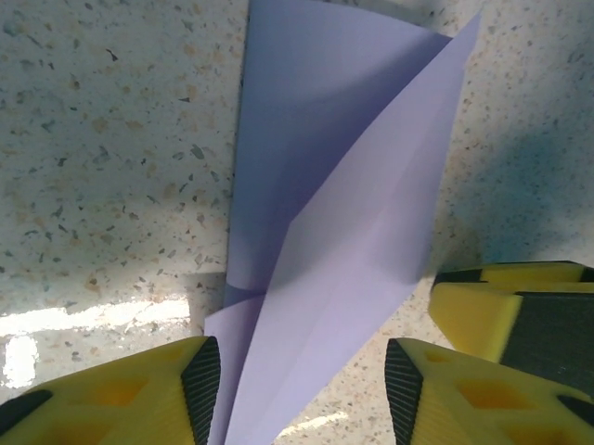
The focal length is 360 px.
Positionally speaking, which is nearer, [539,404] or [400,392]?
[539,404]

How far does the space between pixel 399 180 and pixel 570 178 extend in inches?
5.25

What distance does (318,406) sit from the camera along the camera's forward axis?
6.62 inches

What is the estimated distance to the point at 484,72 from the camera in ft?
0.527

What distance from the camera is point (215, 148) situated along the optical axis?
117 millimetres

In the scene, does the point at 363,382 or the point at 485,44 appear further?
the point at 363,382

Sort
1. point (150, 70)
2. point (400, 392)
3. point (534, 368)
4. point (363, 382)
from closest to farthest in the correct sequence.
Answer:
1. point (400, 392)
2. point (150, 70)
3. point (534, 368)
4. point (363, 382)

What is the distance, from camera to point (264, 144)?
12.4 cm

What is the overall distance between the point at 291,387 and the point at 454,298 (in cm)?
8.0

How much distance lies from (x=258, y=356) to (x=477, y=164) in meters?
0.135

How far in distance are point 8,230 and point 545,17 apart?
0.756 ft

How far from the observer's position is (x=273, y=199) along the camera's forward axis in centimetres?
13.1

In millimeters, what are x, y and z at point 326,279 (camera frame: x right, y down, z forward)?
(12, 24, 151)

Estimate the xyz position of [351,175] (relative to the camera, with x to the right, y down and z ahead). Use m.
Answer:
(0.021, -0.018, 0.143)

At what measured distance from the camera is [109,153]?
10.4 centimetres

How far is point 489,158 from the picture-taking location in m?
0.176

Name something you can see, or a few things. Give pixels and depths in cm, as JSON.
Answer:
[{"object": "paper", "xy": [344, 184], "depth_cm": 14.3}]

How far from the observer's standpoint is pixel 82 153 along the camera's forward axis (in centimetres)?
10.0
